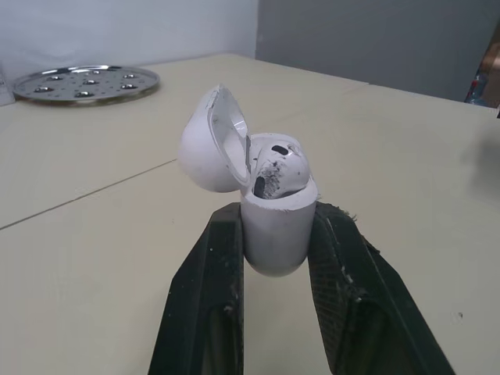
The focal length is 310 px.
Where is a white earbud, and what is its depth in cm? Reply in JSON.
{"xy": [282, 173], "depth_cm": 7.4}
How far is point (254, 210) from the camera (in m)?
0.07
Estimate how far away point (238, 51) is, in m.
0.79
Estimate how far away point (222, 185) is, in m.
0.07
